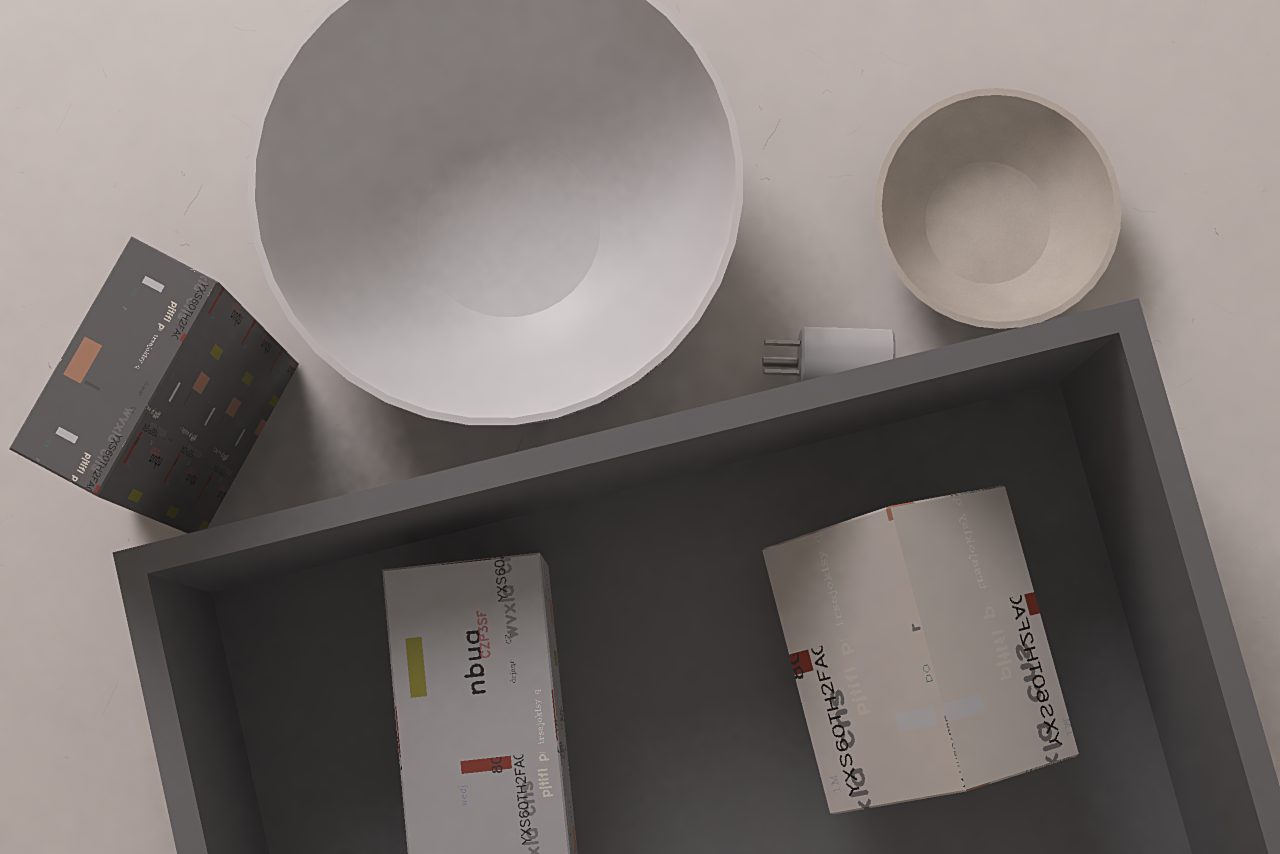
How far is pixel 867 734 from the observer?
2.699 ft

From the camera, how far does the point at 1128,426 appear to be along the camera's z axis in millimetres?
813

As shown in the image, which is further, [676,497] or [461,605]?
[676,497]

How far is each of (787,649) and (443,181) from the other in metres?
0.255

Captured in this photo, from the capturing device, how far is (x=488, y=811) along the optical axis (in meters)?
0.811

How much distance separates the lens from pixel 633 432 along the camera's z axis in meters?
0.789

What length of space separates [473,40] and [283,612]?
26.0cm

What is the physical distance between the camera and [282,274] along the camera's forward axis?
2.795 feet

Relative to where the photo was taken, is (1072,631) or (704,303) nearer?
(704,303)

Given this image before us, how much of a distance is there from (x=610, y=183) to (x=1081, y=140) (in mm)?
205

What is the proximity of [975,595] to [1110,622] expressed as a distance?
0.355ft

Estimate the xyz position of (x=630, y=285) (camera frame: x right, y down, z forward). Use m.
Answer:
(-0.004, -0.061, 0.906)

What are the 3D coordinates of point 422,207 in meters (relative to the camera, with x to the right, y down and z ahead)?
(-0.096, -0.097, 0.920)

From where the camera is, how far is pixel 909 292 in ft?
3.012

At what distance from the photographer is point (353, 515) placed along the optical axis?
785 millimetres

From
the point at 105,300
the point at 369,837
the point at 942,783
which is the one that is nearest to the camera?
the point at 105,300

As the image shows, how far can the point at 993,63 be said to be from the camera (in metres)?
0.932
